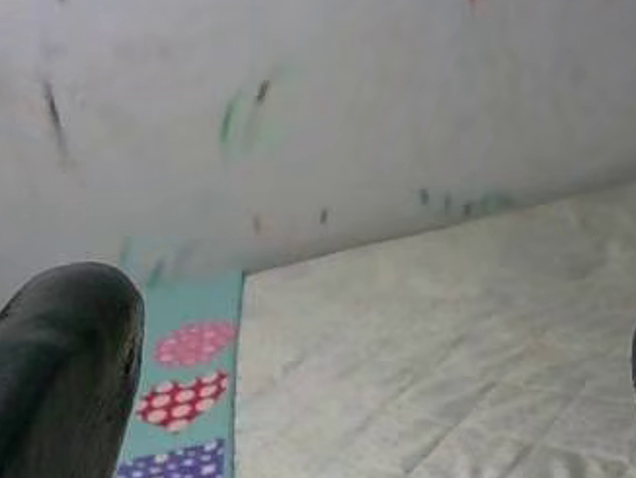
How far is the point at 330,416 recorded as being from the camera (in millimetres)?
890

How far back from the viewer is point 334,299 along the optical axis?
117.2 cm

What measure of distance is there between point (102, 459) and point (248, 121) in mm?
1219

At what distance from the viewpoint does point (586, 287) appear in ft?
3.39

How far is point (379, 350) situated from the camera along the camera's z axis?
1001mm

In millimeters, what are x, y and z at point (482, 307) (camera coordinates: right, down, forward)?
(220, 90, 1045)

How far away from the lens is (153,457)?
0.89 metres

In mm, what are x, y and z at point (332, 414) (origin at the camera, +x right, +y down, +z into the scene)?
(18, 197, 894)

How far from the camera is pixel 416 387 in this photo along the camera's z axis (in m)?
0.91

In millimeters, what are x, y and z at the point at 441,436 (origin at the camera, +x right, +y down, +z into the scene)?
(129, 203, 813)

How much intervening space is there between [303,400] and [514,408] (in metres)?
0.25

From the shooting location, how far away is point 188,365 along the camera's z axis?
3.496ft

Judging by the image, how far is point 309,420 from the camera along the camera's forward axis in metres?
0.89

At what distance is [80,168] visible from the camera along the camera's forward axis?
4.206ft
